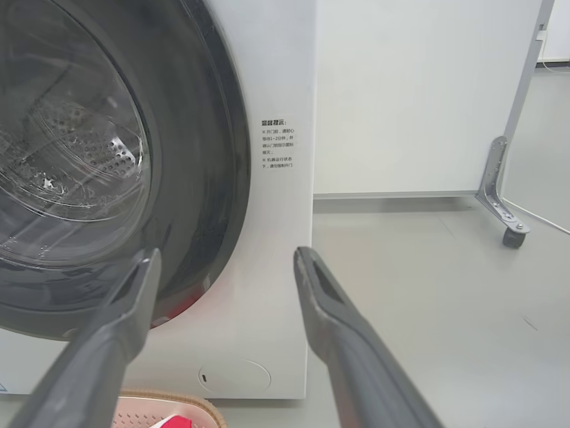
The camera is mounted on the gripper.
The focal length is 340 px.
Depth reading at the basket at (155, 415)? Measure in mm. No need to be exact. Leave out the unit. Answer: 426
Tell me the distance from the viewpoint to the spot at (296, 136). Measure in mm. No need to be exact. Leave out the unit. Answer: 344
What's the range from the camera to the spot at (216, 285)? Measure in mm. No need to be exact. Leave out the unit. Answer: 418
Which has the larger distance to the camera, the spot at (450, 207) or the spot at (110, 153)? Answer: spot at (450, 207)
